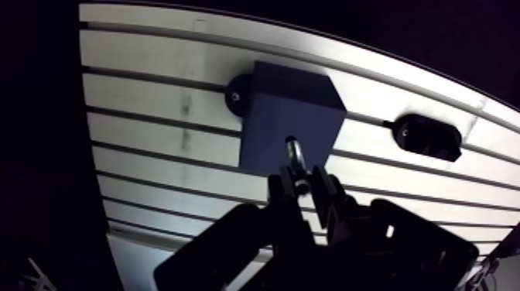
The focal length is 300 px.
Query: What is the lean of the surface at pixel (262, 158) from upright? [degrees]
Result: 89
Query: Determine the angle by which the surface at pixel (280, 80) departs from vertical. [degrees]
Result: 1
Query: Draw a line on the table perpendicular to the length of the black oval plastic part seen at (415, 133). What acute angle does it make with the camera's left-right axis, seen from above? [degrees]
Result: 87
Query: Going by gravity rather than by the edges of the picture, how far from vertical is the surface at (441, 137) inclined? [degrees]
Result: 16
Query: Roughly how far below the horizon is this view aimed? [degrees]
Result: 54
